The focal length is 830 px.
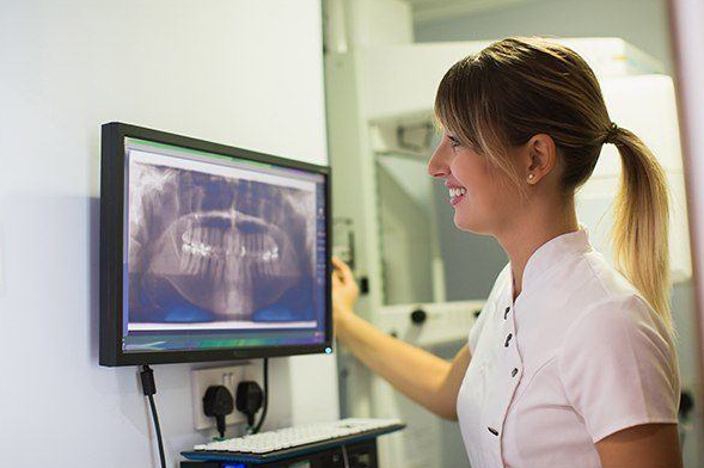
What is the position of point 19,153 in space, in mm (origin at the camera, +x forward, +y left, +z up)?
(1220, 488, 118)

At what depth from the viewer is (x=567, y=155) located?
4.41 ft

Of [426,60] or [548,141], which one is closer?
[548,141]

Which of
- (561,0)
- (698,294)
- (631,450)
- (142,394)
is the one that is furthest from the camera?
(561,0)

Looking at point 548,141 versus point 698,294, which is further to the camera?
point 548,141

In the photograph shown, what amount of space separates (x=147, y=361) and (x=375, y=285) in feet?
3.34

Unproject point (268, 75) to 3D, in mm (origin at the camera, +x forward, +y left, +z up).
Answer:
(1761, 177, 335)

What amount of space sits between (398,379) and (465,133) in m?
0.68

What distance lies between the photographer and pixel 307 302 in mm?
1688

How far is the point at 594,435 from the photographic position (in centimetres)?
119

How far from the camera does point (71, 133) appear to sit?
4.27ft

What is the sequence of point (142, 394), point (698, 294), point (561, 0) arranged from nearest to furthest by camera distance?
point (698, 294), point (142, 394), point (561, 0)

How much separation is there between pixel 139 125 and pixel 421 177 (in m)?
1.41

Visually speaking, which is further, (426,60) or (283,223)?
(426,60)

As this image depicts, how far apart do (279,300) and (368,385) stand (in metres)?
0.64

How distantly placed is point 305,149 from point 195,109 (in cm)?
36

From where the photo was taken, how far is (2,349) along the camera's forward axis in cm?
118

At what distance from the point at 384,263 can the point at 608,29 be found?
142 centimetres

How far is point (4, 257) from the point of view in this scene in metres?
1.19

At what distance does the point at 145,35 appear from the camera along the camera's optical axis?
1.45 meters

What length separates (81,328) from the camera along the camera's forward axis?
4.23 ft

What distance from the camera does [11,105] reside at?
122cm

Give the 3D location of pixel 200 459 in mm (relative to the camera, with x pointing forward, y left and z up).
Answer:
(1393, 254, -377)
